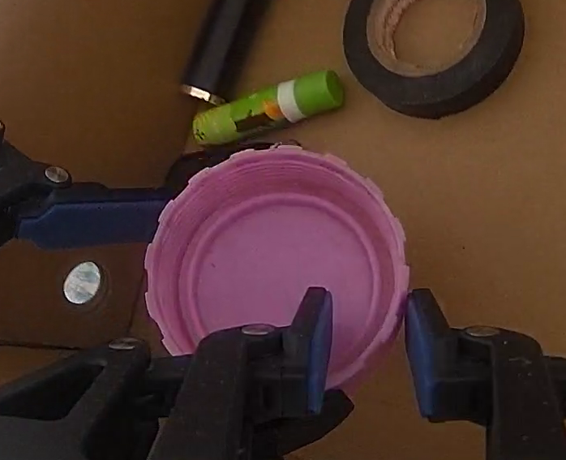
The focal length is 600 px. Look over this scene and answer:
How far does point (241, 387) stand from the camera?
3.26 inches

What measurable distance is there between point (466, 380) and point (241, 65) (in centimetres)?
20.5

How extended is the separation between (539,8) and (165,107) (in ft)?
0.527

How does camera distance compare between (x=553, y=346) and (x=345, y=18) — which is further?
(x=345, y=18)

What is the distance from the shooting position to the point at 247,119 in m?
0.250

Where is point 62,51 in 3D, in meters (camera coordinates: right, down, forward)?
(-0.086, -0.065, 0.213)

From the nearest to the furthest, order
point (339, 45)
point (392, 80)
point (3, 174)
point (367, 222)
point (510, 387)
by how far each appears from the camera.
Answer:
point (510, 387)
point (367, 222)
point (3, 174)
point (392, 80)
point (339, 45)

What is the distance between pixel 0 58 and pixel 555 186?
0.199 meters

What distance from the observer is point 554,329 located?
0.181 metres

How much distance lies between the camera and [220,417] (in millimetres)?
74

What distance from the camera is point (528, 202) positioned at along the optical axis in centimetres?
19.1

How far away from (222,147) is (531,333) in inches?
6.00

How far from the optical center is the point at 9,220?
0.166 m

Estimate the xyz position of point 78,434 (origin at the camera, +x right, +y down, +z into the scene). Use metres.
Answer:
(-0.026, 0.026, 0.071)

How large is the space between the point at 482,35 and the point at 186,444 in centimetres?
17.3

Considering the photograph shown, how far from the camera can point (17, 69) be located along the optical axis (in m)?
0.201

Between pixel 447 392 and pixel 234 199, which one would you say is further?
pixel 234 199

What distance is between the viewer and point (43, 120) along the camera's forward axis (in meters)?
0.217

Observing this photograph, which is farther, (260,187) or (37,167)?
(37,167)

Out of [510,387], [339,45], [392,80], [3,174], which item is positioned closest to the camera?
[510,387]

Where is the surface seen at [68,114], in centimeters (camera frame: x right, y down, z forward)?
(-8.5, -4.3, 22.4)

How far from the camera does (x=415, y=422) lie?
20.4cm

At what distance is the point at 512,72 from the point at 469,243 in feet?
0.207
